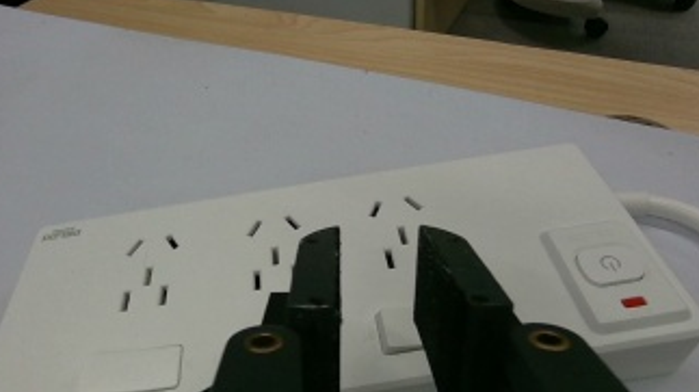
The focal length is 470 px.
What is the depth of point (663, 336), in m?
0.128
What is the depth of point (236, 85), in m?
0.284
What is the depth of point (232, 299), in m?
0.149
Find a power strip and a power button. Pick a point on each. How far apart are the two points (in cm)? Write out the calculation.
Power strip: at (146, 282), depth ≈ 15.9 cm
Power button: at (611, 265), depth ≈ 14.1 cm
Difference across the image ≈ 14.8 cm
Depth difference = 15.9 − 14.1 = 1.8 cm
Straight-line distance = √(difference across the image² + depth difference²) = √(14.8² + 1.8²) = 14.9 cm
